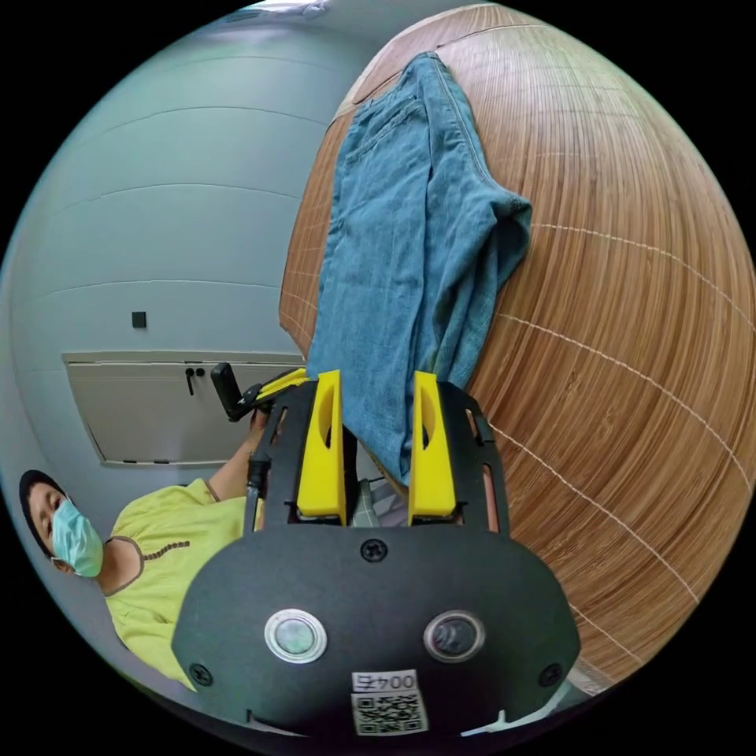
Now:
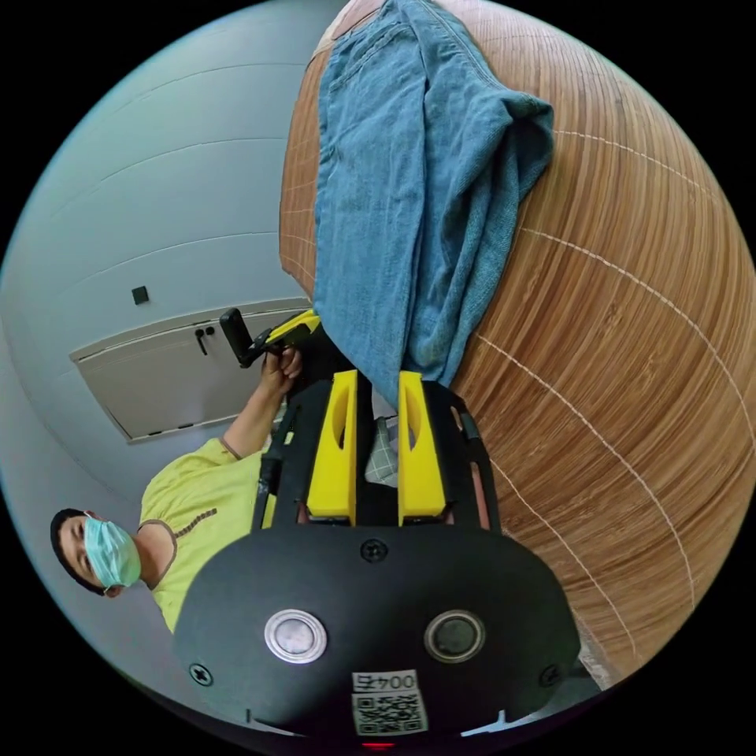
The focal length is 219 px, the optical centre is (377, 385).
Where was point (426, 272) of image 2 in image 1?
[418, 347]
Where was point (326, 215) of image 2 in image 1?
[330, 284]
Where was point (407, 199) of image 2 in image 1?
[408, 284]
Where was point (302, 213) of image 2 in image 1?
[306, 276]
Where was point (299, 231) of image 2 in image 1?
[301, 293]
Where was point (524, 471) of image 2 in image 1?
hidden
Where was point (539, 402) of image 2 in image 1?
[514, 460]
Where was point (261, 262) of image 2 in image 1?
[259, 314]
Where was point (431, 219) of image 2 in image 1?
[425, 302]
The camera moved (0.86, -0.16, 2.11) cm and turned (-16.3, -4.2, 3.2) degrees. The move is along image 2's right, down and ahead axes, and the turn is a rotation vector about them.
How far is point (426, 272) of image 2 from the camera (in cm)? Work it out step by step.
In image 1: (418, 347)
Lens distortion: too large to triangulate
Depth ~ 15.8 cm
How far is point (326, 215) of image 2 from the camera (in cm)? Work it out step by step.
In image 1: (330, 284)
Lens distortion: too large to triangulate
Depth ~ 29.2 cm
